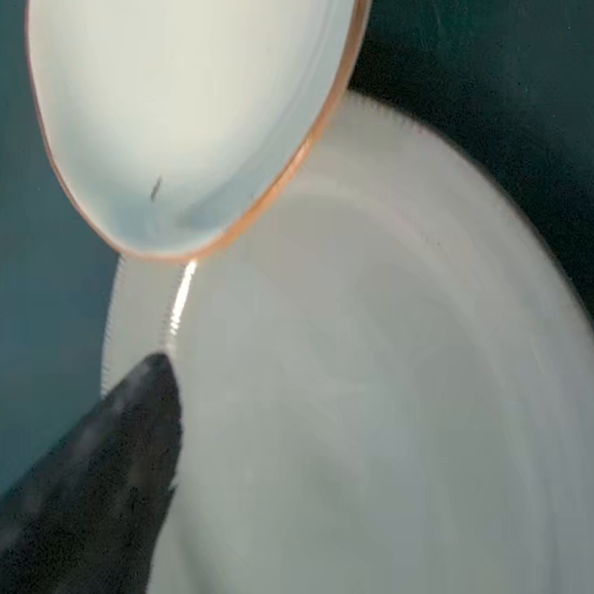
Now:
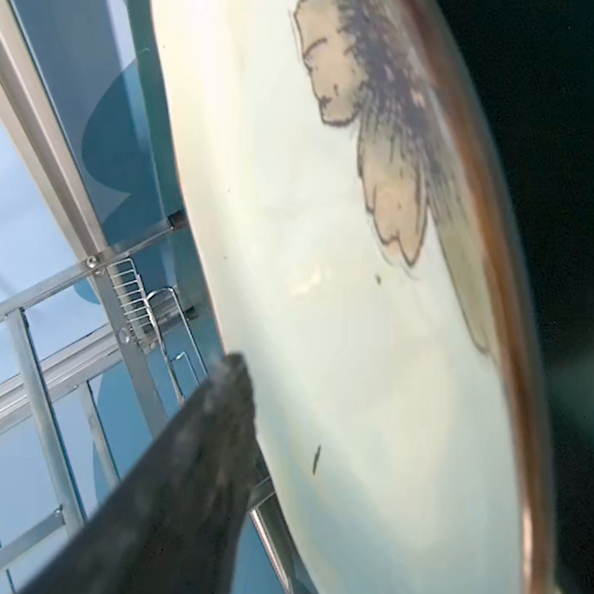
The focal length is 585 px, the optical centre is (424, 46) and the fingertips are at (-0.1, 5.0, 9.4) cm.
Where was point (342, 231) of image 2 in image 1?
out of view
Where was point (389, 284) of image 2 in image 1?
out of view
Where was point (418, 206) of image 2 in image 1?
out of view
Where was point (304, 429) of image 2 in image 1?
[141, 175]
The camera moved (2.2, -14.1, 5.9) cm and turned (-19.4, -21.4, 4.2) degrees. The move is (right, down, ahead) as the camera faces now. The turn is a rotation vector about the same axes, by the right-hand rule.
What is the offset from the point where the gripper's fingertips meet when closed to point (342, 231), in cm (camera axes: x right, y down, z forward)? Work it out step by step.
Match in image 1: out of view, so can't triangulate
Depth by eye: about 14.1 cm
Right of the camera: about -2.0 cm
Down from the camera: about 4.2 cm
Offset = (right, down, depth) - fingertips = (-2.0, 4.2, 14.1) - (-0.1, 5.0, 9.4) = (-1.9, -0.8, 4.7) cm
Between the fingers? no
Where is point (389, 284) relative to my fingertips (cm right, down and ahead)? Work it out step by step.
Match in image 1: out of view, so can't triangulate
Depth by eye: about 12.5 cm
Right of the camera: about -0.7 cm
Down from the camera: about 4.8 cm
Offset = (right, down, depth) - fingertips = (-0.7, 4.8, 12.5) - (-0.1, 5.0, 9.4) = (-0.6, -0.2, 3.1) cm
Between the fingers? no
